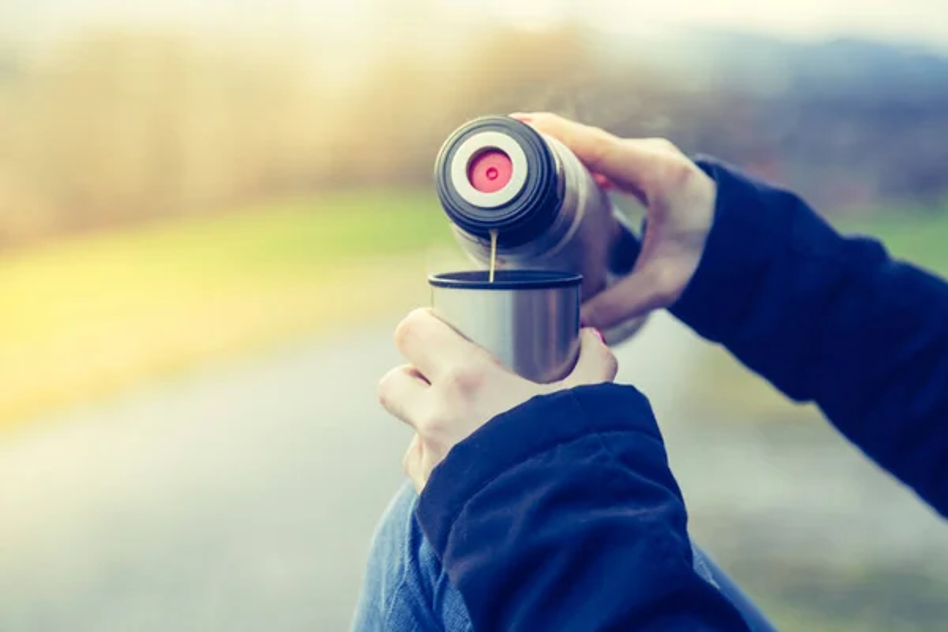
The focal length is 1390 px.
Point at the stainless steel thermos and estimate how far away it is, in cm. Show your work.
Location: (530, 204)
Edges: (444, 144), (628, 270)
Span in the image = sqrt((628 - 444)**2 + (270 - 144)**2) = 223 px
Actual span ~ 11.2 cm
Depth = focal length * actual span / span in the image = 1390 * 11.2 / 223 = 69.8 cm
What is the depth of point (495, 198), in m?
0.690
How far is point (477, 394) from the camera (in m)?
0.671
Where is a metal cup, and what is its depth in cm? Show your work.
Location: (515, 316)
Edges: (428, 282), (579, 342)
Span in the image = sqrt((579 - 428)**2 + (342 - 282)**2) = 162 px
Actual span ~ 7.9 cm
Depth = focal length * actual span / span in the image = 1390 * 7.9 / 162 = 67.8 cm
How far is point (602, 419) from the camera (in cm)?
65.9
